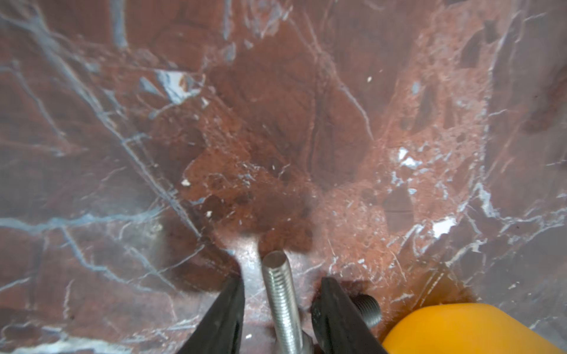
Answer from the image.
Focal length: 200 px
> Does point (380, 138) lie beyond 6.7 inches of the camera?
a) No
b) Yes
a
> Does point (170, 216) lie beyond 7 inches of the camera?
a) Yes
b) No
b
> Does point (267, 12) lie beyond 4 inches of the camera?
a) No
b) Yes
a
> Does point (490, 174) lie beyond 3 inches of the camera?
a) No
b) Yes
b
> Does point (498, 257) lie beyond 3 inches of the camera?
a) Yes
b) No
a
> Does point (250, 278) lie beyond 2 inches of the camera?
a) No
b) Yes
b
